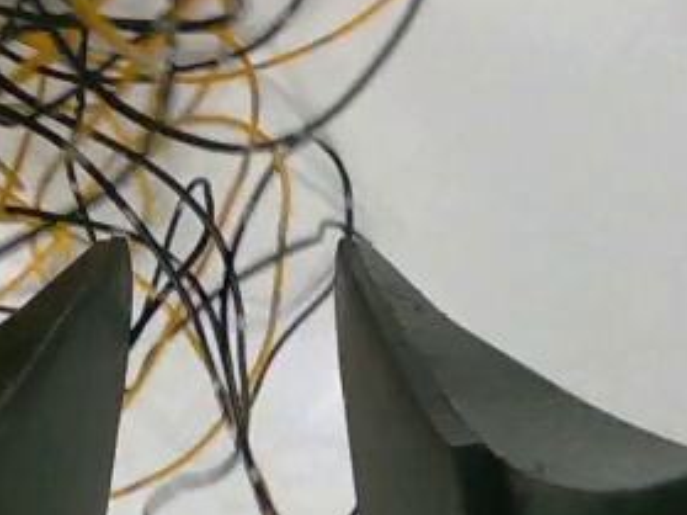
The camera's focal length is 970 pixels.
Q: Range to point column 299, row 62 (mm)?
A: 184 millimetres
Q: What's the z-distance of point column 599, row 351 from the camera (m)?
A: 0.273 metres
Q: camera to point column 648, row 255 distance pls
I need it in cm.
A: 25.3 centimetres
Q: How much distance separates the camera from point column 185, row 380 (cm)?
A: 23.3 centimetres
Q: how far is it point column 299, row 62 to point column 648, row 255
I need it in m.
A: 0.115 metres
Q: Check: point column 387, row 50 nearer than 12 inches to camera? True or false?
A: true
